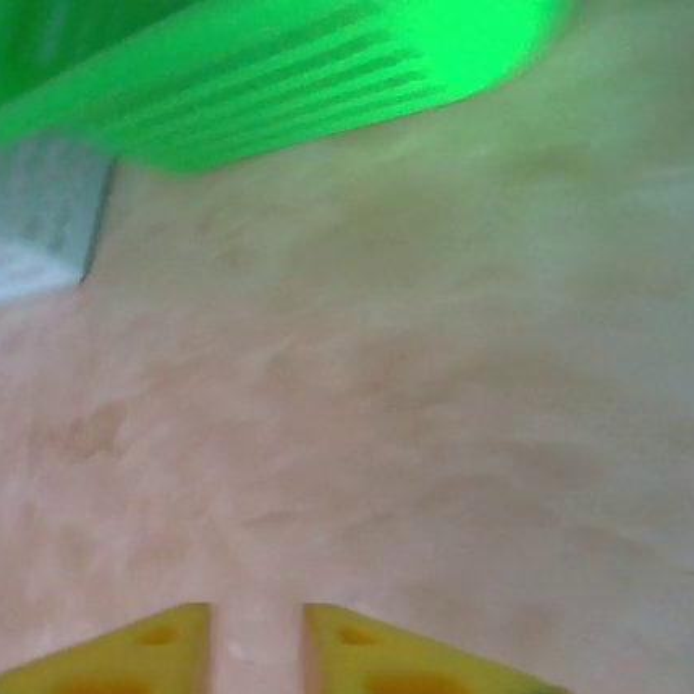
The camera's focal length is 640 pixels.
Prompt: In the wrist image, what vertical offset does the light blue basket at 21,206 have from the end effector's pointing axis? Give it in centimeters. Round it. Reply in plain English.
Response: About 2 cm up.

Prompt: How big is the sideways gap from the hand to the light blue basket at 21,206, and which way? Give it in centimeters. Round it. Reply in plain English.
Response: Approximately 11 cm to the left.

Prompt: Report the distance the light blue basket at 21,206 lies ahead of the fingertips along the gripper's heading. Give it in centimeters. Round it. Reply in plain English.
Response: The light blue basket at 21,206: 25 cm.

